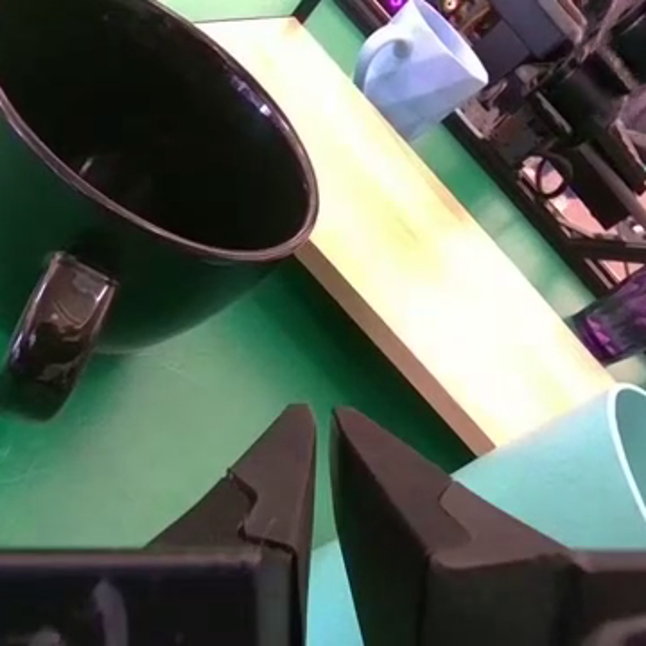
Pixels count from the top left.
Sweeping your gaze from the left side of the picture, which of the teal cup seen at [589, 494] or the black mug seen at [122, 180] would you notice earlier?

The black mug

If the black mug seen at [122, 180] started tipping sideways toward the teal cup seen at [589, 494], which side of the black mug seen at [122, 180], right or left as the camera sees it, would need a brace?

Right

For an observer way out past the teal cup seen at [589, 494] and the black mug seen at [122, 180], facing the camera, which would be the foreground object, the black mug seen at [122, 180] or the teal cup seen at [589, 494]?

The black mug

